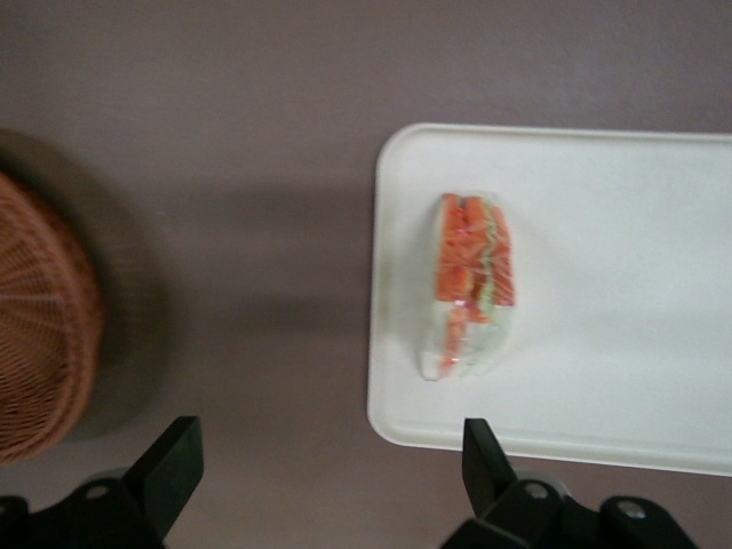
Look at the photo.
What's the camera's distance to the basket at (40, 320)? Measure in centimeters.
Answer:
38.4 cm.
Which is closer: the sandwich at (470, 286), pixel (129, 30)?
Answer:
The sandwich at (470, 286).
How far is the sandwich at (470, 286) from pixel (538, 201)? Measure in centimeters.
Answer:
11.5 cm.
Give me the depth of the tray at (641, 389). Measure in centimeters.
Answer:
36.1 cm.
